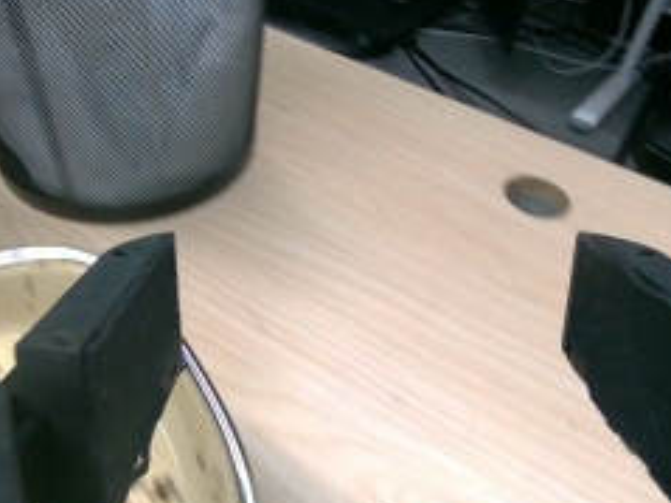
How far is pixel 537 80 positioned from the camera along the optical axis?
188.9cm

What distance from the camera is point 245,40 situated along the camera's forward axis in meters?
0.372

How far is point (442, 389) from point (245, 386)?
10.4cm

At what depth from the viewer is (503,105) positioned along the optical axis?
176.3cm

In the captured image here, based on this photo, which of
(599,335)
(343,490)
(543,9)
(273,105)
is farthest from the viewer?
(543,9)

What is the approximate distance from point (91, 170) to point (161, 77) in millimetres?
74

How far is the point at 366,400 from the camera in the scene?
0.321 metres

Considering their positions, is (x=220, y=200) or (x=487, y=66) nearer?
(x=220, y=200)

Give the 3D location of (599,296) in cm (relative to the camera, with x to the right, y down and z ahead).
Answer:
(3.9, 0.7, 9.2)

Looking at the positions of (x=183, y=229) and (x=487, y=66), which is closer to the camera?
(x=183, y=229)

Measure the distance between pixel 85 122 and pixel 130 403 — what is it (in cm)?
30.3

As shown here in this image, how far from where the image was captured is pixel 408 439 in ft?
1.006

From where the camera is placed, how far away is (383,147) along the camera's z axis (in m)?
0.483

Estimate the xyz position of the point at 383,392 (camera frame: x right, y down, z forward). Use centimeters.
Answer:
(2.5, 7.4, 32.5)

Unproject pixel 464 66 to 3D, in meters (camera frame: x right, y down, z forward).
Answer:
(0.405, -0.583, 1.910)

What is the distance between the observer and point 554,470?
303 millimetres

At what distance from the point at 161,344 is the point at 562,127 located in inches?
69.79

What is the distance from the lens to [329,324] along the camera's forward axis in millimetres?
353

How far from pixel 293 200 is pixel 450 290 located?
0.412 ft

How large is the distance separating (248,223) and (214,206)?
1.12 inches

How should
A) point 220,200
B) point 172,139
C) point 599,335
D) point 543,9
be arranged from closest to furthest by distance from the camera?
1. point 599,335
2. point 172,139
3. point 220,200
4. point 543,9

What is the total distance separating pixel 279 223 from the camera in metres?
0.408

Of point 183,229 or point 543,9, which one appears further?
point 543,9
